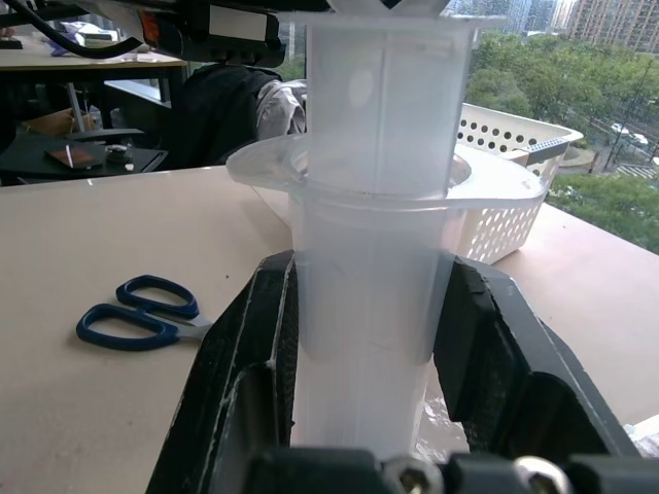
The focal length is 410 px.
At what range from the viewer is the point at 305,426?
0.106m

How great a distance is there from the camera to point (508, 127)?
49.1 cm

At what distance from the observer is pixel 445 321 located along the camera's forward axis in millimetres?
85

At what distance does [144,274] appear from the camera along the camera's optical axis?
1.203ft

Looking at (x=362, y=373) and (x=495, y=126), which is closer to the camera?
(x=362, y=373)

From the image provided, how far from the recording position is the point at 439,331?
0.291ft

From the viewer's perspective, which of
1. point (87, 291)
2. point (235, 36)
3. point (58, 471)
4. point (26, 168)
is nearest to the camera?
point (235, 36)

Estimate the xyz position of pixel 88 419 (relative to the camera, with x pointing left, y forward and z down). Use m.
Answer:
(0.139, 0.235, 0.102)

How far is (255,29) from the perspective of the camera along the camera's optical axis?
0.425 ft

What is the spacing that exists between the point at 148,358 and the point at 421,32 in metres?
0.279

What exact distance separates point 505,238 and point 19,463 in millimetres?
410

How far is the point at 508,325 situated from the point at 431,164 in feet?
0.101

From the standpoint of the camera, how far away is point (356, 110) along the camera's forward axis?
0.072 meters

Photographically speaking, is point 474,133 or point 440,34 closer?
point 440,34

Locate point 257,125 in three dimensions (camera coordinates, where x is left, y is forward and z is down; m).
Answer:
(0.152, 0.914, -0.272)

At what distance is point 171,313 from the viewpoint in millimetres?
314

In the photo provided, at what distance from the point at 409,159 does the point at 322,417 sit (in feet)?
0.223

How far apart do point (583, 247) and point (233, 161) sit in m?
0.488

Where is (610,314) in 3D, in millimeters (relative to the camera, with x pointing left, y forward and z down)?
(-251, 355, 61)

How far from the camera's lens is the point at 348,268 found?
82mm

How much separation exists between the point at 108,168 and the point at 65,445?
79.8 centimetres

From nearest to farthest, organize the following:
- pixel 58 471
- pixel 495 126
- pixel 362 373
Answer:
pixel 362 373, pixel 58 471, pixel 495 126

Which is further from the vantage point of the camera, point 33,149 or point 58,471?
point 33,149
